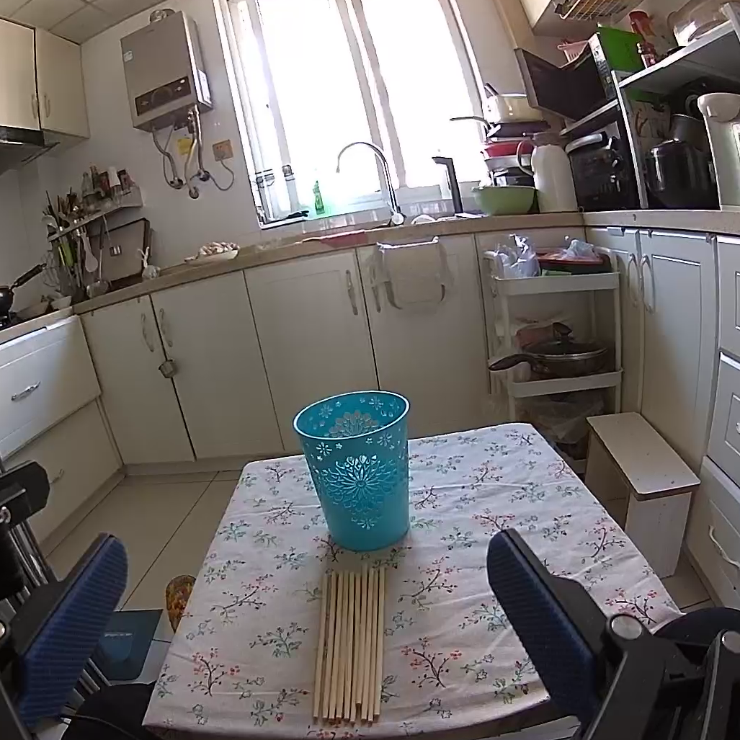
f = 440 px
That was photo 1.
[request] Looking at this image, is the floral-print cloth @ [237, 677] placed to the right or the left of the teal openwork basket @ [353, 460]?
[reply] Left
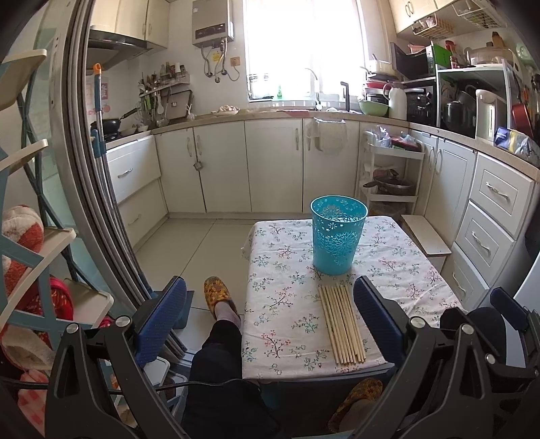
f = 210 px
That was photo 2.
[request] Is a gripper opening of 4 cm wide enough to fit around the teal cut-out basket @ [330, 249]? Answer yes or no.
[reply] No
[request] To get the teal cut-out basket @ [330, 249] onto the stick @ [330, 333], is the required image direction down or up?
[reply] Down
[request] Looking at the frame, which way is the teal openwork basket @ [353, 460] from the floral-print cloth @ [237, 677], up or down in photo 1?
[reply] Up
